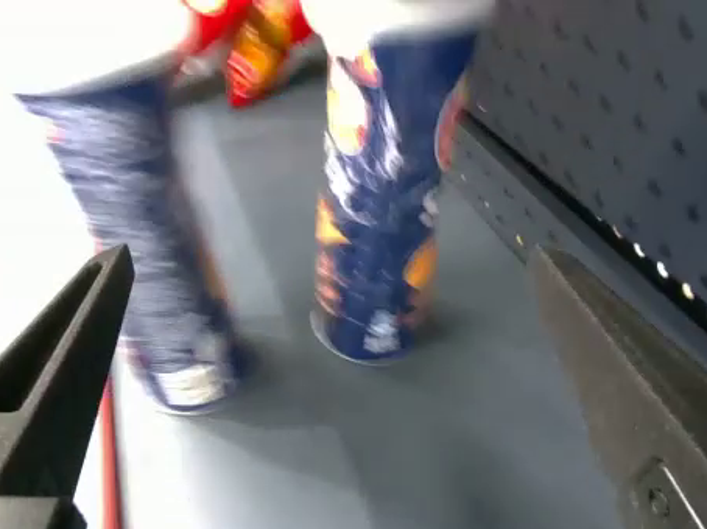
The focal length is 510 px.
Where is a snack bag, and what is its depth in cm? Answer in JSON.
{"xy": [274, 30], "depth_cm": 53.9}
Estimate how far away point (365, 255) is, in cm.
24.6
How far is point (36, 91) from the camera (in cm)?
14.7
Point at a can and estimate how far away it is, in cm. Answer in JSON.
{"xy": [399, 44], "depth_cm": 17.5}
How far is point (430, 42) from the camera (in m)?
0.175
